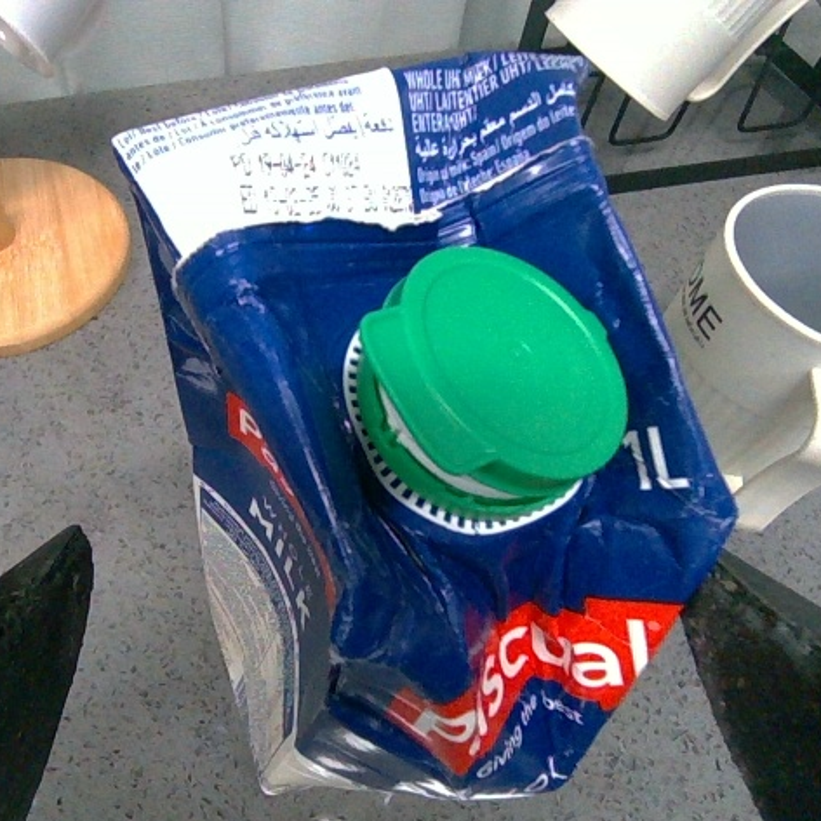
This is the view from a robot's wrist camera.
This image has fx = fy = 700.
To bring the tool in line with the small white cup at pixel (767, 322), nudge it right.
The camera depth at the small white cup at pixel (767, 322) is 8.7in.
